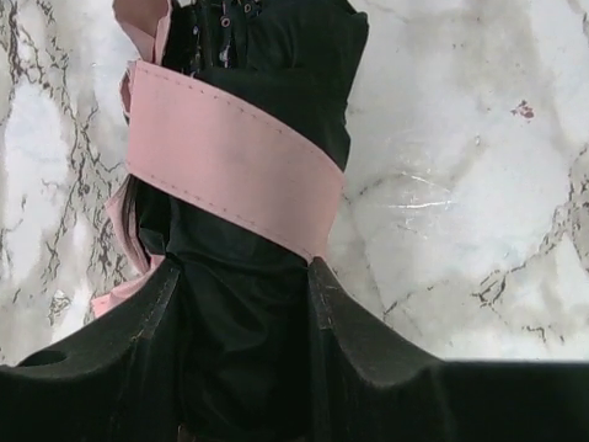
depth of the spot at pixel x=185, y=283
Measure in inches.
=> It's roughly 4.8 inches from the lens.
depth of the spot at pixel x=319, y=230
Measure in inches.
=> It's roughly 5.2 inches from the lens.
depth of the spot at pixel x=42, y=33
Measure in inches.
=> It's roughly 7.1 inches from the lens.
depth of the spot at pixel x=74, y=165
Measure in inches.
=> It's roughly 6.8 inches from the lens.
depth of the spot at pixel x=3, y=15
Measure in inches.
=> It's roughly 7.2 inches from the lens.
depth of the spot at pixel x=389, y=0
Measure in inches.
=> It's roughly 7.4 inches from the lens.
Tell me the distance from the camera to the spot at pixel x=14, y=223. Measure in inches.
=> Somewhere near 6.7 inches.
